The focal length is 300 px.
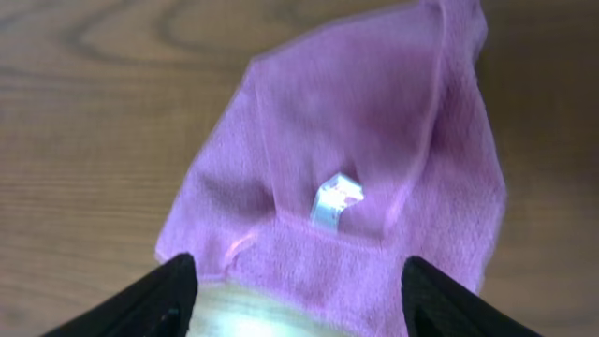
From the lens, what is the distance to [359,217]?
0.638ft

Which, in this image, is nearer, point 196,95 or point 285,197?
point 285,197

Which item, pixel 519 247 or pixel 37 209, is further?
pixel 37 209

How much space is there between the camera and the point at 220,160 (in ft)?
0.692

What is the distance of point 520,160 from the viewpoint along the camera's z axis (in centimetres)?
19.6

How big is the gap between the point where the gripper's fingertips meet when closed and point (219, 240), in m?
0.111

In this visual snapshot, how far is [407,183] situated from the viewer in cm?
18.6

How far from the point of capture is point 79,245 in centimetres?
25.1

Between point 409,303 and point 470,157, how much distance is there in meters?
0.123

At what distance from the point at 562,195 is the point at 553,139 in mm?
36

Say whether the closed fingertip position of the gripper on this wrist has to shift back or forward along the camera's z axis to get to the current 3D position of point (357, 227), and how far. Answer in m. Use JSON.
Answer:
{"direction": "forward", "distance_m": 0.100}

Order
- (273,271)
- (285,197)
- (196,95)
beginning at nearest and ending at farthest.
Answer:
(285,197) < (273,271) < (196,95)

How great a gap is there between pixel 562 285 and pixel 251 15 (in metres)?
0.285

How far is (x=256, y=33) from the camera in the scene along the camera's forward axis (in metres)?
0.242

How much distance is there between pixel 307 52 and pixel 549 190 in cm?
18.4

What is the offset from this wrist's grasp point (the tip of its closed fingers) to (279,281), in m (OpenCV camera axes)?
(-0.012, 0.045, 0.118)

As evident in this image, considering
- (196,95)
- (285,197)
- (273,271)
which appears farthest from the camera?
(196,95)

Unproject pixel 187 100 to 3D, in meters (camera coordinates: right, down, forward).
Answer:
(-0.089, -0.054, 0.247)

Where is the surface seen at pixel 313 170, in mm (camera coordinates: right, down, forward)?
(10, 2, 194)

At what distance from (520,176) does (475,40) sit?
94 millimetres

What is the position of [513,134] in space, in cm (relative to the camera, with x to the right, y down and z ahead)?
(14.3, -2.2, 19.9)

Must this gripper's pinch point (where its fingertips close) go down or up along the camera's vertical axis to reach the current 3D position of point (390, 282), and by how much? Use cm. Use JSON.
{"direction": "down", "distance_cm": 4.0}

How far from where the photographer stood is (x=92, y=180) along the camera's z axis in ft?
0.837

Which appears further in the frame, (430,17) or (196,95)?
(196,95)

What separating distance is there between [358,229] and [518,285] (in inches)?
4.14

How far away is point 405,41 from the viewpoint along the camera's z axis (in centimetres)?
20.4

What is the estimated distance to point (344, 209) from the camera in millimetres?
195
